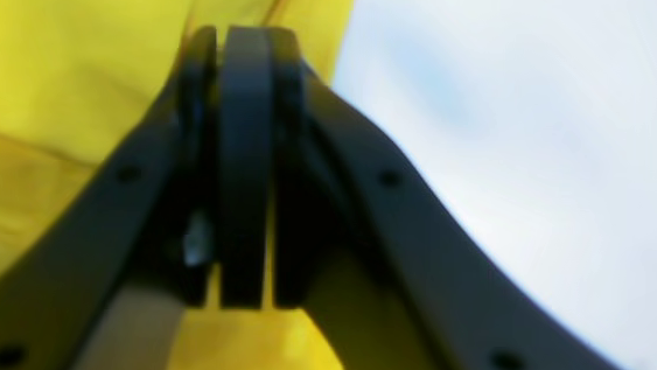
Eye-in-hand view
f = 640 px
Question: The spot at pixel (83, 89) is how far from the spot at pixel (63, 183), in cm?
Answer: 2.4 centimetres

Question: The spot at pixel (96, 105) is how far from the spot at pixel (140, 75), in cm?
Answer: 1.3 centimetres

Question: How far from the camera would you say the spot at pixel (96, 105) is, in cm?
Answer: 14.4 centimetres

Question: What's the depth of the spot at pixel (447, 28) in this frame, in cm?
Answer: 15.9 centimetres

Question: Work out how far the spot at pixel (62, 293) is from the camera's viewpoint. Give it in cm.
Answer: 6.4 centimetres

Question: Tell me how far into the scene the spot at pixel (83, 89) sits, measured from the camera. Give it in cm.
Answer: 14.3 centimetres

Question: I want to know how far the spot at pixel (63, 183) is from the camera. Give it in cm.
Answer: 14.8 centimetres

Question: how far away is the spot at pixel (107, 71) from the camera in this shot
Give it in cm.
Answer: 14.2 centimetres

